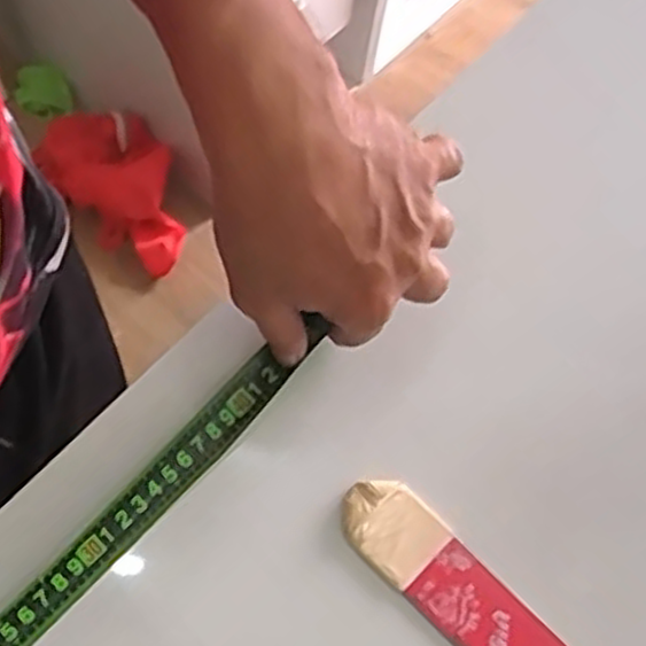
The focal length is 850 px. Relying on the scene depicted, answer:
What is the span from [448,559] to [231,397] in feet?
0.41

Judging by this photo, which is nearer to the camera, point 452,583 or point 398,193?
point 398,193

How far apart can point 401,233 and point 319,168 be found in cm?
5.2

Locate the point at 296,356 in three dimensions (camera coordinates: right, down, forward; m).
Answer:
(-0.013, 0.016, 0.409)

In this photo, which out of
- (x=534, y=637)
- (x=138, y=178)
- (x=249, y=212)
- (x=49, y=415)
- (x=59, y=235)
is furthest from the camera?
(x=138, y=178)

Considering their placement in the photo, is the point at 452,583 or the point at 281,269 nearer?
the point at 281,269

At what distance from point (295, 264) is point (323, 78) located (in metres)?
0.07

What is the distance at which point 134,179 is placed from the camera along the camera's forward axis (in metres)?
1.39

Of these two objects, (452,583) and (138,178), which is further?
(138,178)

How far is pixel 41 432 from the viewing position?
1.897ft

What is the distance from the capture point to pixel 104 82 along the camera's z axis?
4.647 feet

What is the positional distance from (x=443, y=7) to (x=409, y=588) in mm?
1699

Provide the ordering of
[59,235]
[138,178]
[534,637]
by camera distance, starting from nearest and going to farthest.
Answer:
[534,637] → [59,235] → [138,178]

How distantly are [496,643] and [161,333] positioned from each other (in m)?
1.08

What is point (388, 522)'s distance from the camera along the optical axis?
39.2 cm

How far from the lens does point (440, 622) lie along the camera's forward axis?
0.38 metres

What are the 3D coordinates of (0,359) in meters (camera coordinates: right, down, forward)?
(-0.179, 0.020, 0.456)

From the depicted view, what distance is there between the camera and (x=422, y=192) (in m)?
0.36

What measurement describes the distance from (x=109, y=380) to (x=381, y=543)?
0.39m

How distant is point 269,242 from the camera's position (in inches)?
13.02

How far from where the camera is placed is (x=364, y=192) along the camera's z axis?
0.34 meters

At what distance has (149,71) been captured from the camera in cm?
139.0

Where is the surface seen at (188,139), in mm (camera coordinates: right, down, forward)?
(-225, -304, 1412)
